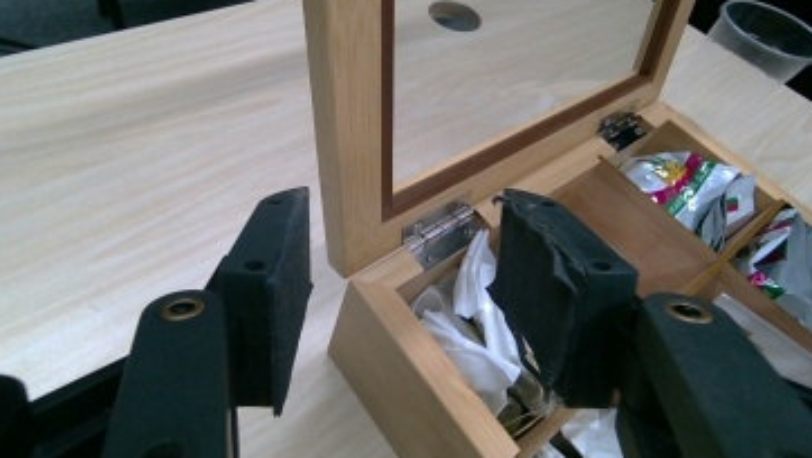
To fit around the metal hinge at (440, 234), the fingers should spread 2 cm.
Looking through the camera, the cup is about 34 cm away.
